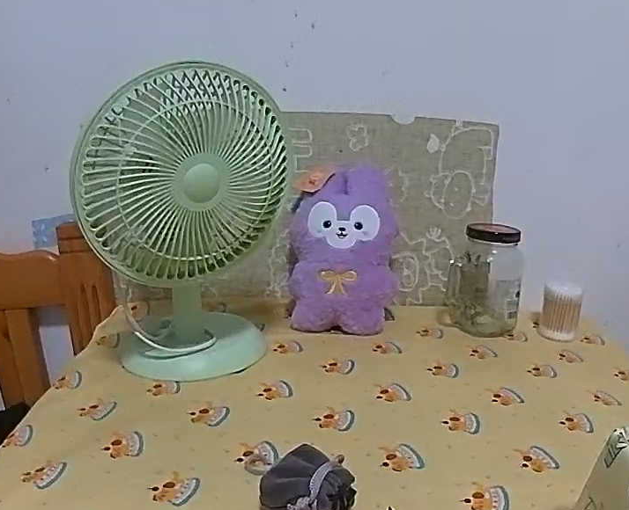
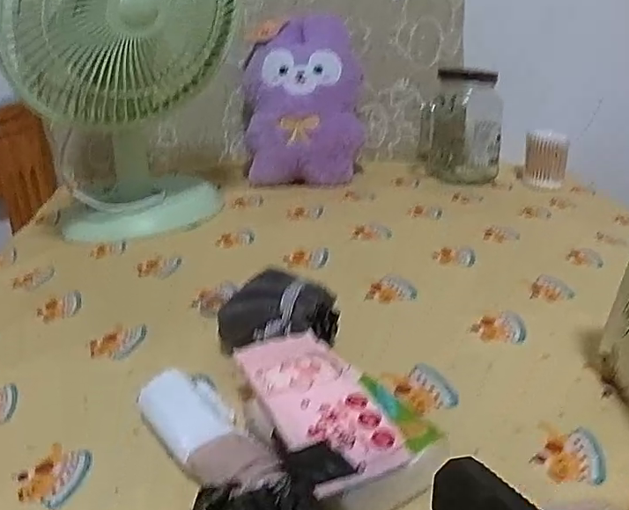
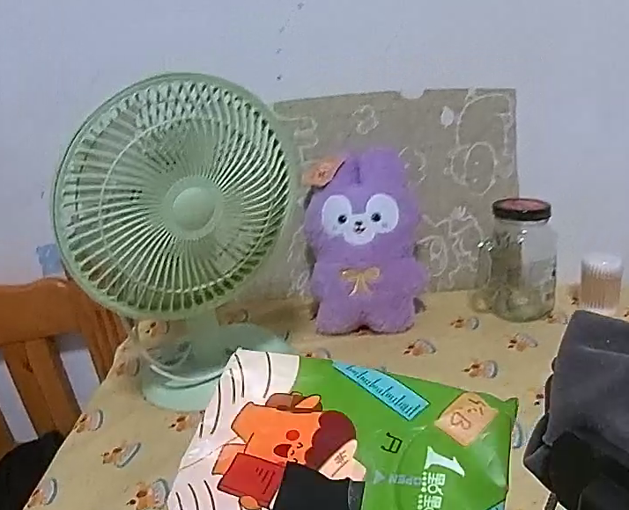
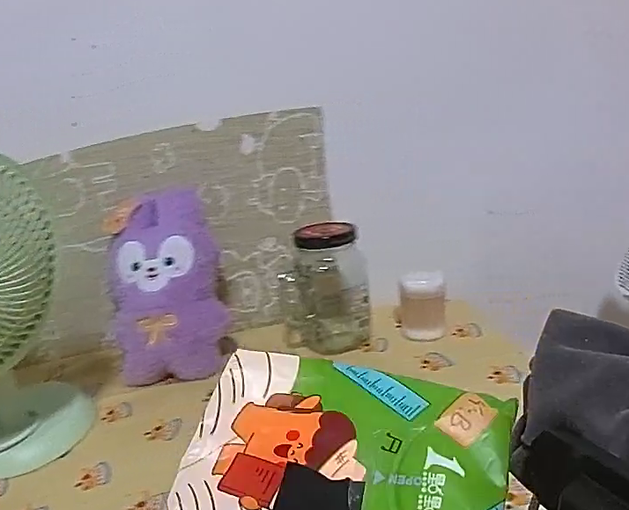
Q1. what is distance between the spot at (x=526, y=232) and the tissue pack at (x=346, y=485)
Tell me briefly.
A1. Roughly 73.0 cm.

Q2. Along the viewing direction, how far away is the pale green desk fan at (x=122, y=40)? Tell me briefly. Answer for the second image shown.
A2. Its depth is about 38.6 cm.

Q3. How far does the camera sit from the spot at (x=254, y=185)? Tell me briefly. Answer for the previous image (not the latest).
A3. The spot at (x=254, y=185) sits about 47.2 cm away.

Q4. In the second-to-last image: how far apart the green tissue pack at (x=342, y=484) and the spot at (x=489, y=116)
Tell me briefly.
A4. Roughly 66.0 cm in a straight line.

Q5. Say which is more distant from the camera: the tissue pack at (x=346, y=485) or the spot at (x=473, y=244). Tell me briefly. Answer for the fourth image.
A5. The spot at (x=473, y=244) is farther.

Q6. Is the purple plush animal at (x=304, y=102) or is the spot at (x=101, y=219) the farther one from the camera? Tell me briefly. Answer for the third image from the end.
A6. Probably the purple plush animal at (x=304, y=102).

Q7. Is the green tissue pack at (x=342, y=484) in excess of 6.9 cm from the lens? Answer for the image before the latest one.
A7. Yes.

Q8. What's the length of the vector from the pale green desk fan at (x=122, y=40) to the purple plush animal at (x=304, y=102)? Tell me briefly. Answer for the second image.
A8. Close to 25.0 cm.

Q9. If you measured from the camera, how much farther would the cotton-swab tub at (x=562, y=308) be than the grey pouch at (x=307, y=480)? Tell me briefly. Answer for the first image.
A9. By about 33.9 cm.

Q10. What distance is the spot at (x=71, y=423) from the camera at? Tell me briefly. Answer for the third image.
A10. Roughly 77.9 cm.

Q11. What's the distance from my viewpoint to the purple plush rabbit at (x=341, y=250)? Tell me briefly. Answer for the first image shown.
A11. It's 67.2 cm away.

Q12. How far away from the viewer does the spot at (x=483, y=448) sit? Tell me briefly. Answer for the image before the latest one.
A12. Estimated at 10.4 cm.

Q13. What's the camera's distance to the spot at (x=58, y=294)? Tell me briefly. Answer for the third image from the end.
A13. Close to 38.4 cm.

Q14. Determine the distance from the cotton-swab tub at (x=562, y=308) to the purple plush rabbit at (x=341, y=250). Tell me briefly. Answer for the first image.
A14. The distance is about 30.3 cm.

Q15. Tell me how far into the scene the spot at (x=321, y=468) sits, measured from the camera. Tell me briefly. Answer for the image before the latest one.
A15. The depth is 10.6 cm.

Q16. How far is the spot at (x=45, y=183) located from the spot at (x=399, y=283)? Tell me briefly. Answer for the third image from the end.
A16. That's roughly 52.4 cm.

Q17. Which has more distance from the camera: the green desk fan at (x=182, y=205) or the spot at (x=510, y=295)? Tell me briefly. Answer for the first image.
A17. Looks like the spot at (x=510, y=295).

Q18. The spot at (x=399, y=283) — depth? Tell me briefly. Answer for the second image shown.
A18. It's roughly 37.8 cm from the lens.

